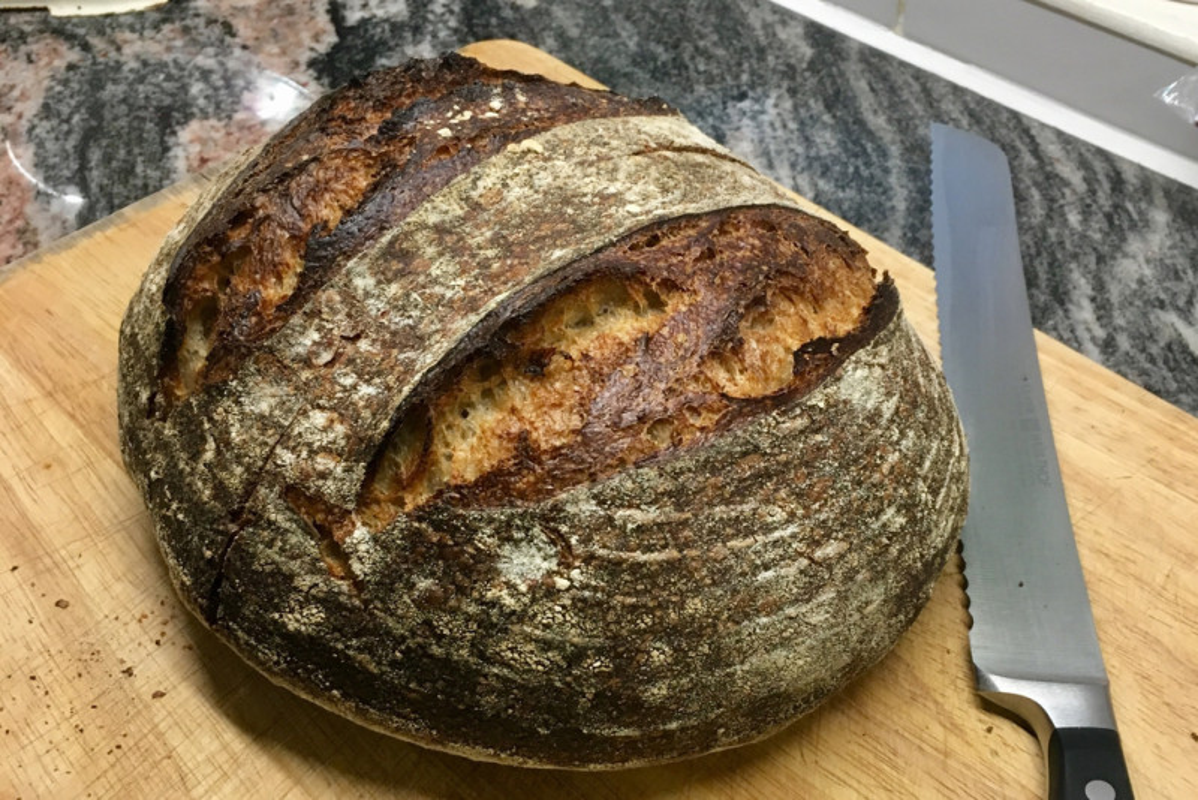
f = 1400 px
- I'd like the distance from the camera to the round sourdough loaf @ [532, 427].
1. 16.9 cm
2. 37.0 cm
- 2
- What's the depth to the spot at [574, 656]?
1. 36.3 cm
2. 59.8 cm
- 1
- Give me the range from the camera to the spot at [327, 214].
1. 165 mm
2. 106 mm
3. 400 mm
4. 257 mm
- 3
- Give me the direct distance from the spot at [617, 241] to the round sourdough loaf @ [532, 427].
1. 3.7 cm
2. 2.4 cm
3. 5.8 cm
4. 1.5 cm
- 3
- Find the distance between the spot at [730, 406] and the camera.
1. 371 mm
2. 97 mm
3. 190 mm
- 1
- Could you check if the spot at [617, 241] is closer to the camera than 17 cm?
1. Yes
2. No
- 2
